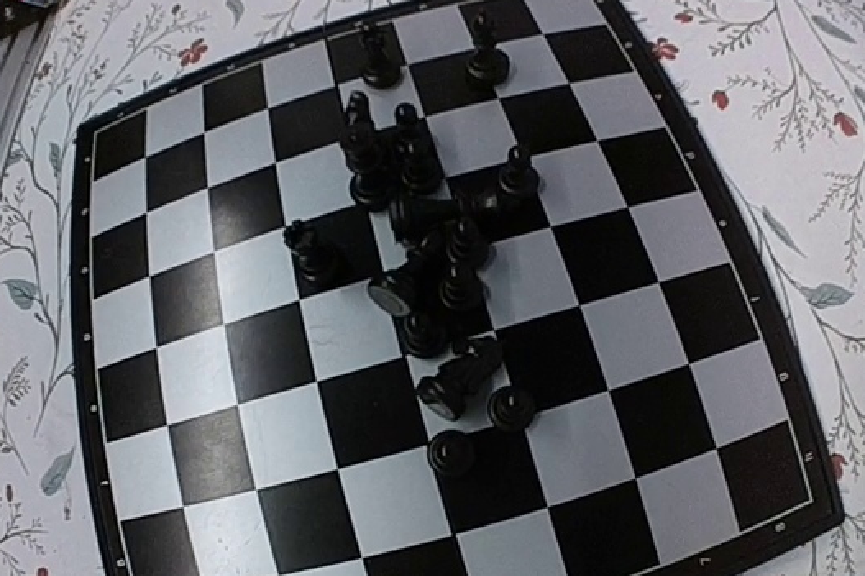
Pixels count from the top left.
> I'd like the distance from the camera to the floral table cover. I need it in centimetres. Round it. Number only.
23
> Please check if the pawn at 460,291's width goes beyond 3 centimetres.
no
